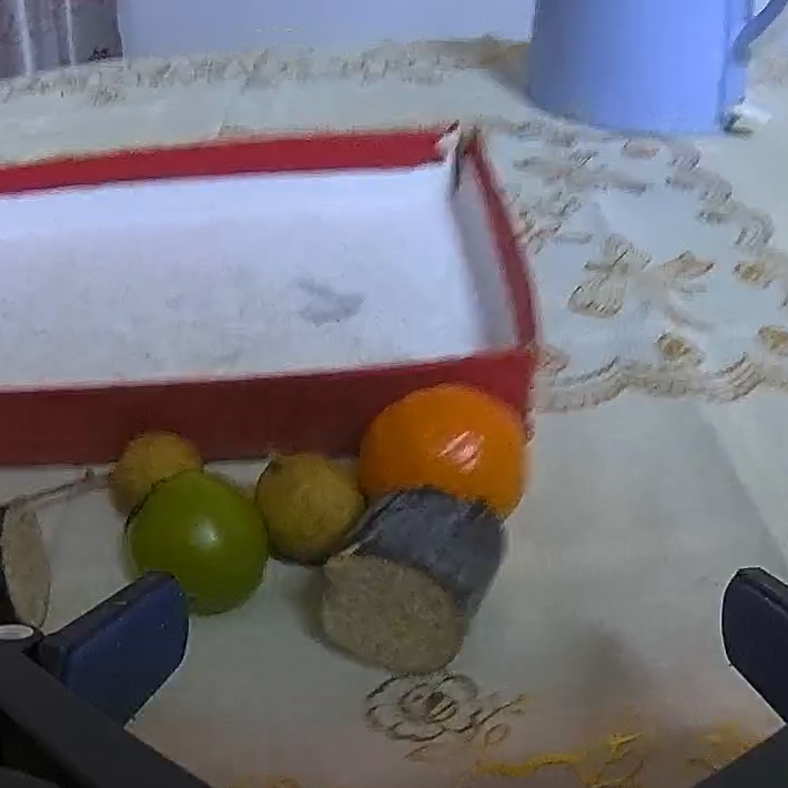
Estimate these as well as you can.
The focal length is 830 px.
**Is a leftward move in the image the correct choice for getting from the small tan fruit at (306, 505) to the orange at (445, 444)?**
No.

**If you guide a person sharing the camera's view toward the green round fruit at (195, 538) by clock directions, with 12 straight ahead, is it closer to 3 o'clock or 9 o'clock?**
9 o'clock.

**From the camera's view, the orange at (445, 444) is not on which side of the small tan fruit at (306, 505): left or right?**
Left.

